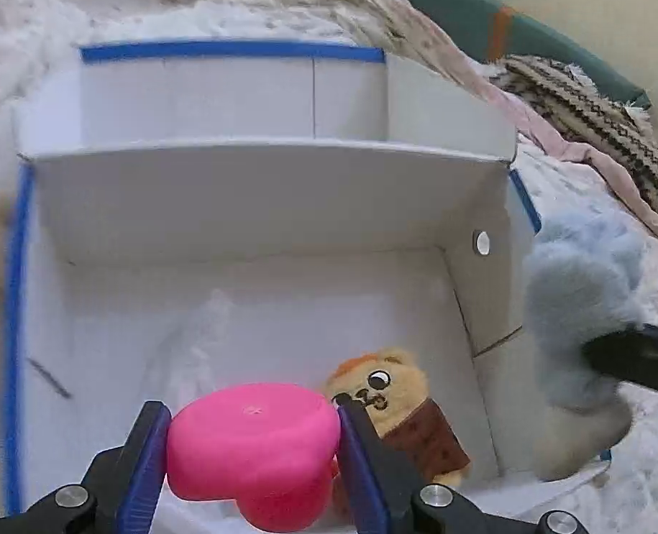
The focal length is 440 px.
Is the distance from the camera to pixel <285, 395> greater than the distance to the point at <409, 410>?

no

Please compute the straight-line distance between the point at <409, 410> and pixel <222, 192>. Use cm. A rough figure will do.

18 centimeters

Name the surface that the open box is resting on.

A white, rumpled blanket or bedding.

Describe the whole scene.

An open white cardboard box with blue tape along some of its edges sits on rumpled white bedding. A gripper holds a bright pink object over the box, and a tan and brown plush toy lies inside. On the right, a dark gripper part touches a fluffy pale blue and cream item, with more fabrics in the background.

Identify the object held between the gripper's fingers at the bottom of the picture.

It is a smooth, bright pink object with a rounded top and a narrower part below.

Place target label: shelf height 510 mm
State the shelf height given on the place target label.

510 mm

